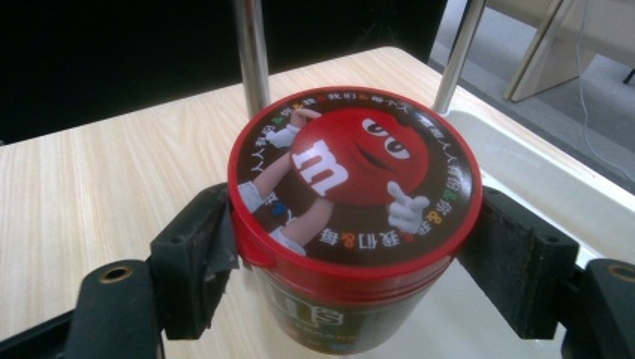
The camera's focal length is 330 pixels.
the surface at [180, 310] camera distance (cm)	6.9
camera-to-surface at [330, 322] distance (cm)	8.4
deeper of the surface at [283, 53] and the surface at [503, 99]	surface at [503, 99]
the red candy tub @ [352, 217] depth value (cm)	7.5
